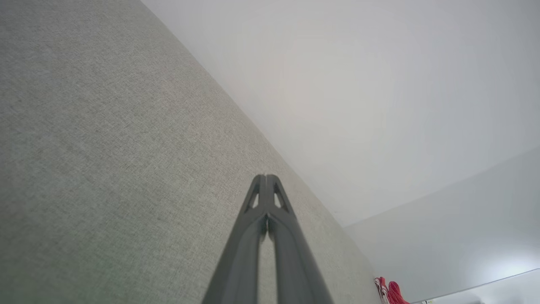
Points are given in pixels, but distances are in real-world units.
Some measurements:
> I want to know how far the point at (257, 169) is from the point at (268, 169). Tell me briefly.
That's roughly 3.4cm.
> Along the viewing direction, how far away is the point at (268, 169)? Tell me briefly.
Estimated at 36.1cm.
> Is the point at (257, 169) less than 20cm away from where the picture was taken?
no
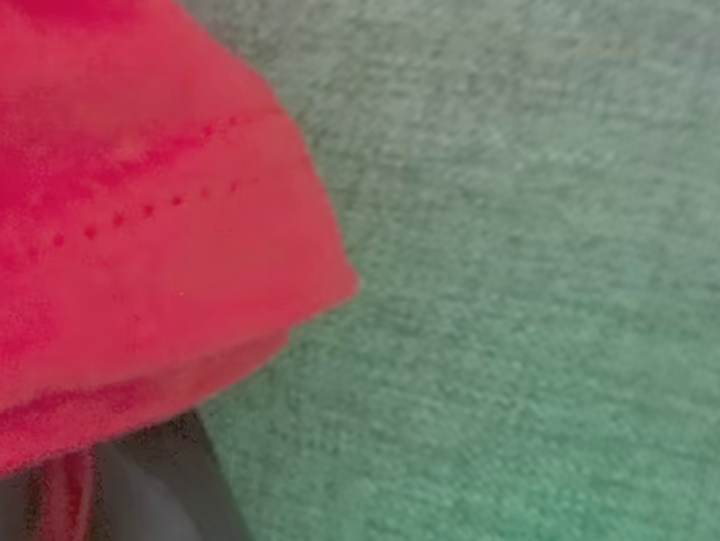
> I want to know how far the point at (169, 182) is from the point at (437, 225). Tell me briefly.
That's roughly 2.6cm.
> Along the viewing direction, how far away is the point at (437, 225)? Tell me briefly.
Estimated at 8.8cm.
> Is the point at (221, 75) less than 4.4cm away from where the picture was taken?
no
